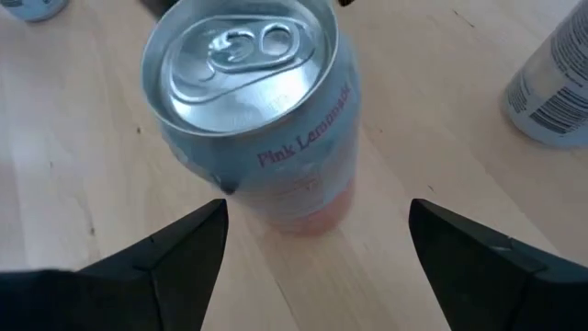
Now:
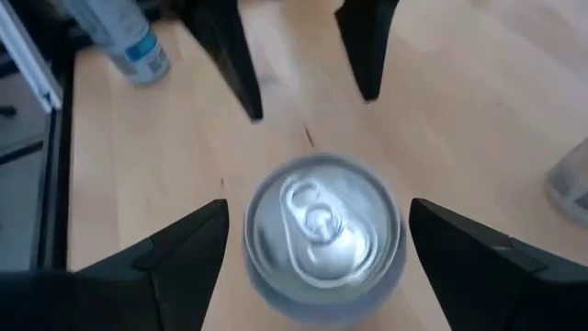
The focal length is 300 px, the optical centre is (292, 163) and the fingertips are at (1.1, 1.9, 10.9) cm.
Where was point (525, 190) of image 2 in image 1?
[483, 111]
